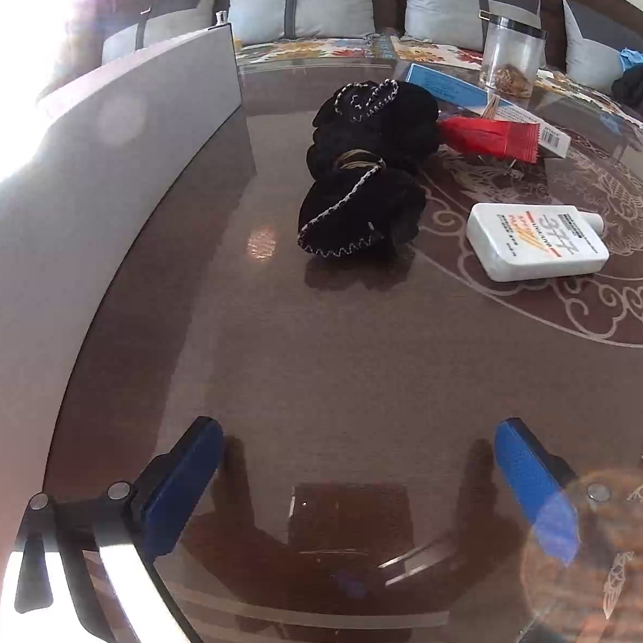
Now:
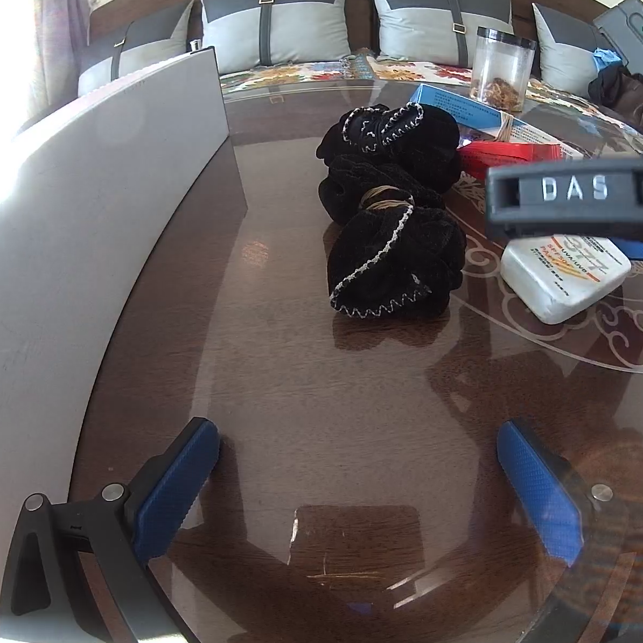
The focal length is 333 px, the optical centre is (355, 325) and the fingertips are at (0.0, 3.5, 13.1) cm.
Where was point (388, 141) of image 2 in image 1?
[371, 113]
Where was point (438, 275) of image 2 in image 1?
[390, 224]
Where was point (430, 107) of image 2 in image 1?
[406, 84]
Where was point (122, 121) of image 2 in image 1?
[131, 96]
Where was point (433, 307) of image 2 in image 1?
[388, 252]
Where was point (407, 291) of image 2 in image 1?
[364, 236]
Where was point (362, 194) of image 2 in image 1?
[338, 156]
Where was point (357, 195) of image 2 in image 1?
[334, 157]
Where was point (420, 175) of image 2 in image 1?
[400, 144]
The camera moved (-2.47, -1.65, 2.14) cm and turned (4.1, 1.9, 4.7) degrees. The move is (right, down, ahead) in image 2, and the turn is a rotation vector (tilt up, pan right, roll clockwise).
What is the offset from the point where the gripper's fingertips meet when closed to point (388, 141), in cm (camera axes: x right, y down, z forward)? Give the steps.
Same point in image 1: (371, 113)
Lens distortion: too large to triangulate
Depth ≈ 16.3 cm
Right of the camera ≈ 1.8 cm
Down from the camera ≈ -10.2 cm
From the fingertips = (right, down, depth) - fingertips = (1.8, -10.2, 16.3) - (0.0, 3.5, 13.1) = (1.8, -13.7, 3.2) cm
Between the fingers? no
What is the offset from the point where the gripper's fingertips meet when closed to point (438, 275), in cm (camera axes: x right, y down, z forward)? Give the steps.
Same point in image 1: (390, 224)
Lens distortion: small
With the camera's turn undone = (390, 224) rotated by (-4.1, -1.9, -4.7) degrees = (371, 248)
Shift in x = 371 - 438 = -67 px
Pixels from centre = 371 - 355 = 16 px
Depth = (focal length · move right - pixels from centre · move ahead) / shift = (333 · (-2.47) - 16 · 2.14) / (-67) = (-822.51 - 34.24) / (-67) = -856.75 / (-67) = 12.8 cm
Right of the camera = (x - centre x) · depth / focal length = (438 - 355) · 12.8 / 333 = 3.2 cm
Down from the camera = (y - centre y) · depth / focal length = (275 - 325) · 12.8 / 333 = -1.9 cm
From the fingertips = (right, down, depth) - fingertips = (3.2, -1.9, 12.8) - (0.0, 3.5, 13.1) = (3.2, -5.4, -0.3) cm
Between the fingers? no
